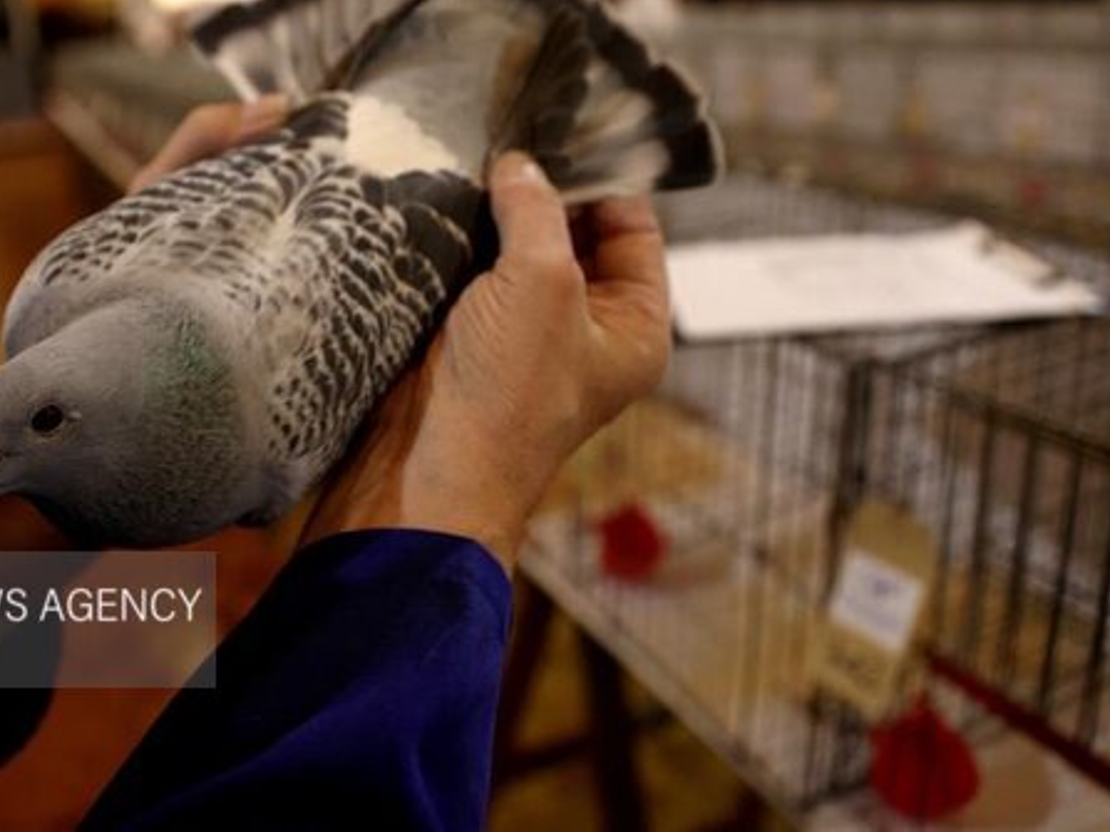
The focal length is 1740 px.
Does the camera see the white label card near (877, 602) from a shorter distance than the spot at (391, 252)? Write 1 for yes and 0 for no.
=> 0
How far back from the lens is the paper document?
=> 1038 millimetres
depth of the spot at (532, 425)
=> 722 millimetres
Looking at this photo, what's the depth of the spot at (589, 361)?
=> 750 millimetres
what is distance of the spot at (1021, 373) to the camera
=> 1184 millimetres
